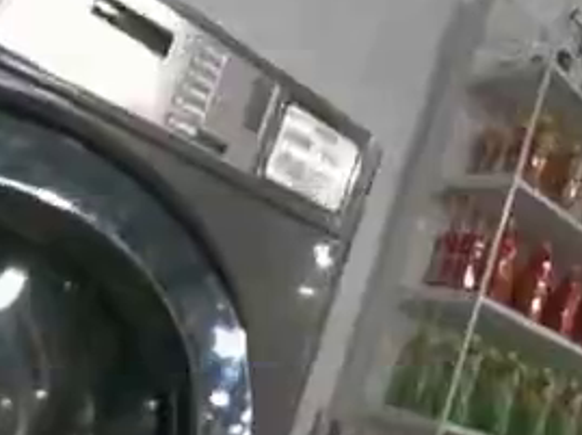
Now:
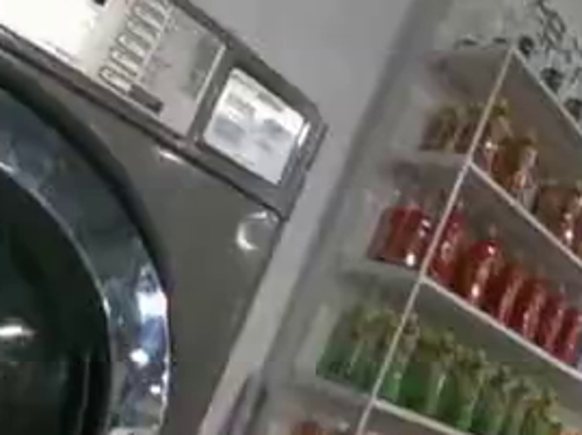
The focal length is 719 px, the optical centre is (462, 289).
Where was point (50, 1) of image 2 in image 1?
[120, 58]
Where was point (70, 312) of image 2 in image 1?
[154, 356]
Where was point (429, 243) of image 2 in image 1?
[486, 263]
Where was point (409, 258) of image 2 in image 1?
[468, 280]
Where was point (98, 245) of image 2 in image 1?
[178, 288]
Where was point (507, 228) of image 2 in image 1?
[562, 242]
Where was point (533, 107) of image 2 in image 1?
[576, 119]
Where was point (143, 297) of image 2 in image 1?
[222, 336]
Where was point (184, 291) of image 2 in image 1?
[260, 328]
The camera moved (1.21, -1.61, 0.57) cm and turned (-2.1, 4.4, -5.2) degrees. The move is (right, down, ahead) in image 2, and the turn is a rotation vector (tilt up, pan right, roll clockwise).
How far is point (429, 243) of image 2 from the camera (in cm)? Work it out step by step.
In image 1: (486, 263)
Lens distortion: small
Without the rotation = (486, 263) rotated by (2.1, -4.4, 5.2) degrees = (434, 236)
Disparity in y = 236 − 243 = -7 px, too small to triangulate
Estimated depth ≈ 188.0 cm
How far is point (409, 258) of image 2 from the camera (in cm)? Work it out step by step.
In image 1: (468, 280)
Lens distortion: small
Without the rotation = (468, 280) rotated by (2.1, -4.4, 5.2) degrees = (415, 252)
Disparity in x = 415 − 409 = 6 px, too small to triangulate
Estimated depth ≈ 190.1 cm
